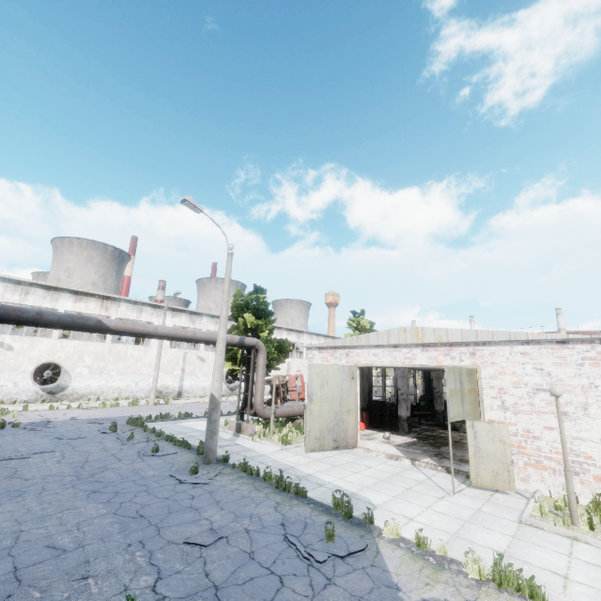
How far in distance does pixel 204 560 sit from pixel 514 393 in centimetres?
1088

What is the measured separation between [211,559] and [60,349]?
28187mm

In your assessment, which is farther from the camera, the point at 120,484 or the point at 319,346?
the point at 319,346

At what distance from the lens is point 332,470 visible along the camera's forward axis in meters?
11.4

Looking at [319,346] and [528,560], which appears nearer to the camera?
[528,560]

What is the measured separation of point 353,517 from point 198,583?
4.08 meters

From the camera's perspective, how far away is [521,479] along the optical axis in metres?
10.2

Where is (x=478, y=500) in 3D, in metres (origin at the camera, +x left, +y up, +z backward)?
(-5.37, -6.05, -9.07)

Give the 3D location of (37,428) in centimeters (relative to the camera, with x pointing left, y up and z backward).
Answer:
(1411, -686, -1609)

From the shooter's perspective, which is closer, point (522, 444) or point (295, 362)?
point (522, 444)

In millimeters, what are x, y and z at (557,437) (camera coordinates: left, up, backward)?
(-8367, -4451, -9789)

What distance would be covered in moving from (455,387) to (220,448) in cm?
1034

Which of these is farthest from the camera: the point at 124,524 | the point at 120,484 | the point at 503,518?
the point at 120,484

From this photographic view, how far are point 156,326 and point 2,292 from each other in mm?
20318

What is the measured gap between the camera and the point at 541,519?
316 inches

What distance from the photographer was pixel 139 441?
1428cm

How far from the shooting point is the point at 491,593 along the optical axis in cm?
512

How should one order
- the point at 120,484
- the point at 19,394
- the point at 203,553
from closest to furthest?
the point at 203,553, the point at 120,484, the point at 19,394

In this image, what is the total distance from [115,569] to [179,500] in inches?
115

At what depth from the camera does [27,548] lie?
586 centimetres

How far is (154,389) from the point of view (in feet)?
88.9

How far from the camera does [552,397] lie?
10.1 metres

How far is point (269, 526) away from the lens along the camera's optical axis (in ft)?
23.2
